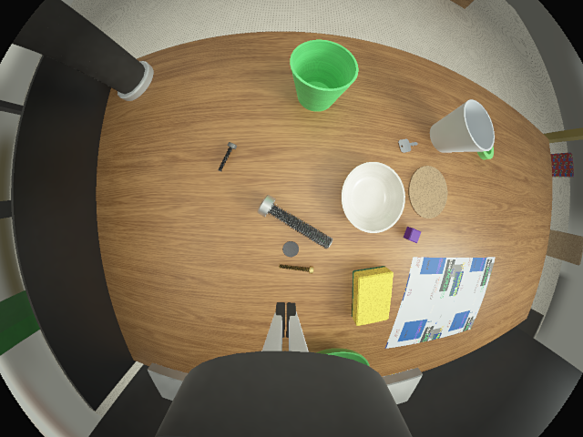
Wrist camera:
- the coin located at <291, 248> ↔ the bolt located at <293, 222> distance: 1.9 inches.
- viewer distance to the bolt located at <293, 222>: 11.3 inches.
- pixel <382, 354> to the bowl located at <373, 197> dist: 13.4 inches.
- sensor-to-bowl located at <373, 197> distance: 12.0 inches.
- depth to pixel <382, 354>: 13.7 inches.
